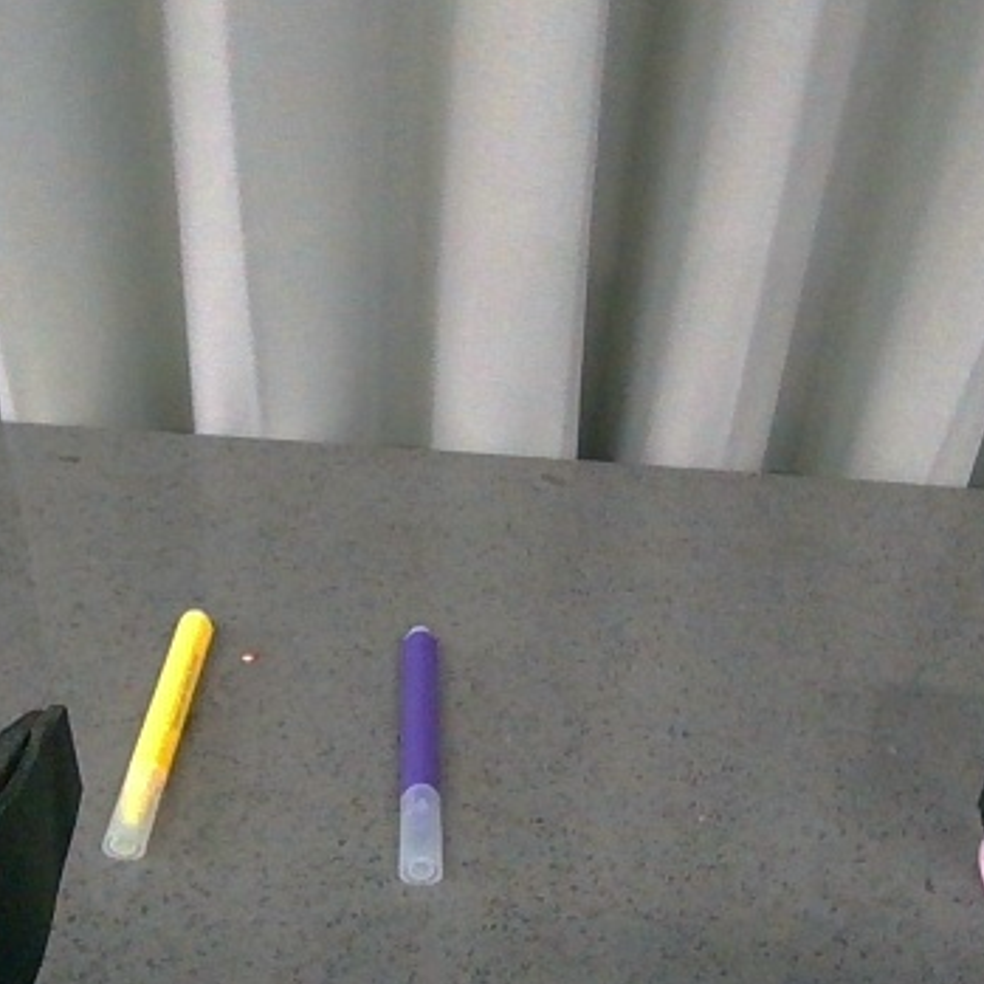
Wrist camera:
Input: The yellow marker at (125,841): nearer than 20 in to the end effector's fingertips? Return a boolean.
Output: true
